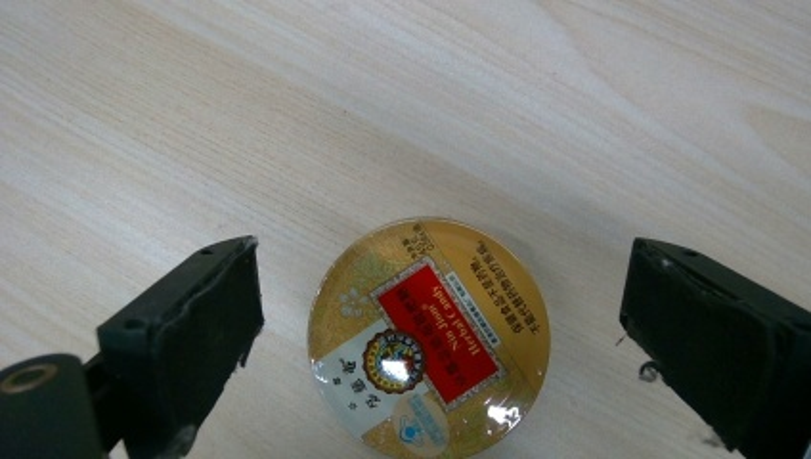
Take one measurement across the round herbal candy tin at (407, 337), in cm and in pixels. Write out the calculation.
Physical size ≈ 7.0 cm
Opposite edges: (308, 337), (547, 337)
Apparent size = 547 − 308 = 239 px
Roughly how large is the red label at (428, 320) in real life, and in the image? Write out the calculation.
Physical size ≈ 3.7 cm
Opposite edges: (402, 281), (472, 386)
Apparent size = √((472 − 402)² + (386 − 281)²) = 126 px
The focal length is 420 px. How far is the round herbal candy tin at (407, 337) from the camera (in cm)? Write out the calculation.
Depth = focal length × physical size ÷ apparent size = 420 × 7.0 ÷ 239 = 12.3 cm
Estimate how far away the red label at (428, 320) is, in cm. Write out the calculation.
Depth = focal length × physical size ÷ apparent size = 420 × 3.7 ÷ 126 = 12.3 cm
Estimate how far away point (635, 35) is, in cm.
14.7
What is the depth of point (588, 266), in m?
0.143
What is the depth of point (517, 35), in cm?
14.8
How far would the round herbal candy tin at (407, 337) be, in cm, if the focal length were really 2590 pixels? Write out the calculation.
Depth = focal length × physical size ÷ apparent size = 2590 × 7.0 ÷ 239 = 75.9 cm
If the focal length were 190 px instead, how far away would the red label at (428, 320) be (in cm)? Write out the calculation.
Depth = focal length × physical size ÷ apparent size = 190 × 3.7 ÷ 126 = 5.6 cm
